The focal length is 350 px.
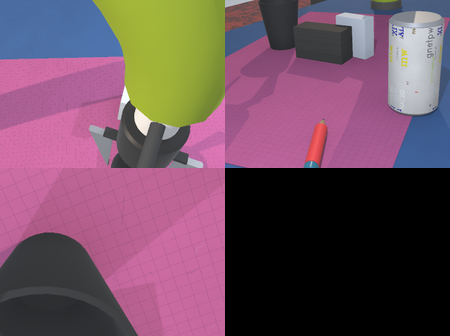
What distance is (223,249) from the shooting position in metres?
0.236

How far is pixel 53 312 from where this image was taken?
229 mm

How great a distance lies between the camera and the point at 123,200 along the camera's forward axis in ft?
0.704

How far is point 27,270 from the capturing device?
14.1 centimetres

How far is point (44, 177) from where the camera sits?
0.664ft
